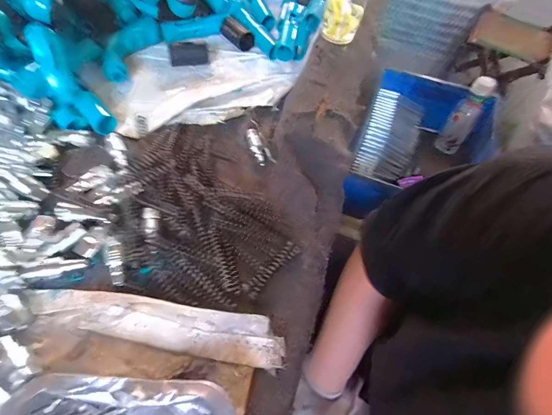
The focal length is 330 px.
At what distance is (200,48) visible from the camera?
20.78 inches

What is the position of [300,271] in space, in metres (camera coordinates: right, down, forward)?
(0.027, 0.071, 0.356)

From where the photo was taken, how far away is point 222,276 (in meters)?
0.338

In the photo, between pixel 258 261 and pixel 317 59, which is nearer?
pixel 258 261

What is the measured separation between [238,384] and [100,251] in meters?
0.197

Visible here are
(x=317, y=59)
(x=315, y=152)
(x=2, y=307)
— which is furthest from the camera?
(x=317, y=59)

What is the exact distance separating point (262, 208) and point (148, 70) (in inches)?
12.16

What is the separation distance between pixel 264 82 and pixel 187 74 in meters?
0.124

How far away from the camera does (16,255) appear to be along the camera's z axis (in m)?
0.332

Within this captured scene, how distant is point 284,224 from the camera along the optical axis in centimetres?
37.6

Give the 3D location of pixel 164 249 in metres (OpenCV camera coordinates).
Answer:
(-0.117, 0.043, 0.340)

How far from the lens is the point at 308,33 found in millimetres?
567

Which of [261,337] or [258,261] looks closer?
[261,337]

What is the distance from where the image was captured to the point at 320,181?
0.401 m

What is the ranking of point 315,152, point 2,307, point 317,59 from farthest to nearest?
point 317,59
point 315,152
point 2,307

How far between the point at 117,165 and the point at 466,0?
6.218ft

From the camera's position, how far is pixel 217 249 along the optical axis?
0.353m

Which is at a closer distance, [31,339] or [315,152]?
[31,339]

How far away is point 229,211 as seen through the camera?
0.377 meters

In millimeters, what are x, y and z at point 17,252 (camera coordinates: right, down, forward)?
(-265, 46, 334)

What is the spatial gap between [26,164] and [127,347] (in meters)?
0.243

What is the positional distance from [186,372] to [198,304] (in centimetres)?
6.0

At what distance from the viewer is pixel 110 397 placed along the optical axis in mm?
265
